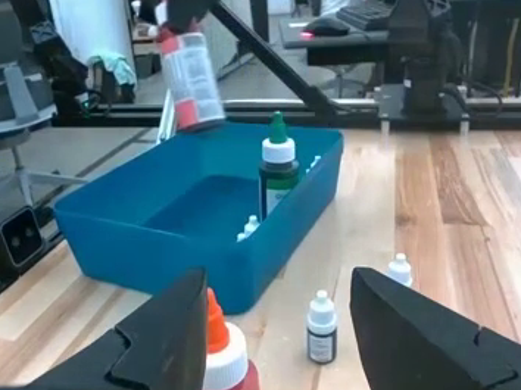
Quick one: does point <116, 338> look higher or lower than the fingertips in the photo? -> lower
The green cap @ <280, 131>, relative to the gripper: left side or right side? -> right
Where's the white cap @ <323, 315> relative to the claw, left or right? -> right
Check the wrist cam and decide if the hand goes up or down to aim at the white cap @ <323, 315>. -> down
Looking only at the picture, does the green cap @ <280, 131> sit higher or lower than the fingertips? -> higher
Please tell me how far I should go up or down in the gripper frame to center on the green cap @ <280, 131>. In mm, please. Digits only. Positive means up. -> -29
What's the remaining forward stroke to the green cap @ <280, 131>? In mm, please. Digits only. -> 299
